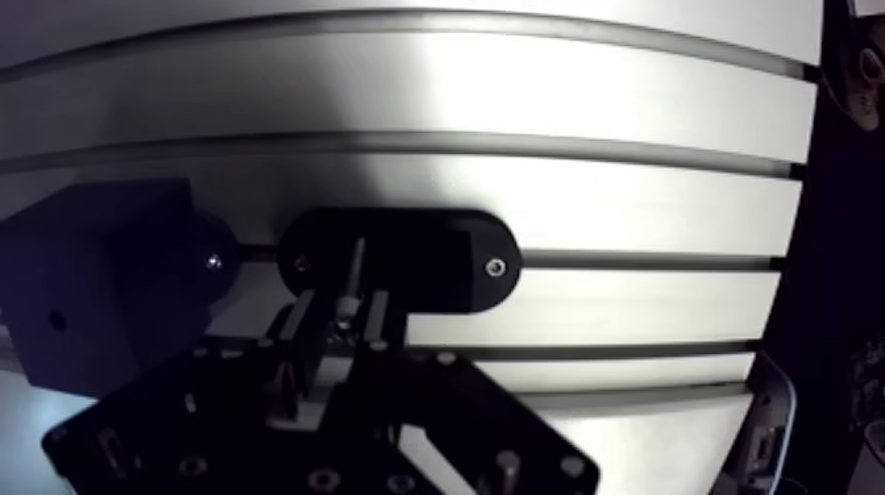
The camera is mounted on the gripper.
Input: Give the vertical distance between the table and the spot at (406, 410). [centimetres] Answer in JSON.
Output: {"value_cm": 9.8}
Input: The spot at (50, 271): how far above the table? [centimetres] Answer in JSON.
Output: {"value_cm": 6.8}
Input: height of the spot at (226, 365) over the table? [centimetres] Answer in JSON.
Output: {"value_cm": 9.7}
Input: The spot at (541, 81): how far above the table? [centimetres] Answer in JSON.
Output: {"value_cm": 0.0}
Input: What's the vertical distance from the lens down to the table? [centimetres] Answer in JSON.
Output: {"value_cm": 20.2}
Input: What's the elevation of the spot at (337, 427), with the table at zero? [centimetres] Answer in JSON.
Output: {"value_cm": 12.5}
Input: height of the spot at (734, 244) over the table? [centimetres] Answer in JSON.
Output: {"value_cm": 0.0}
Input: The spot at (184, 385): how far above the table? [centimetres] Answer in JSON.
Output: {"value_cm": 10.7}
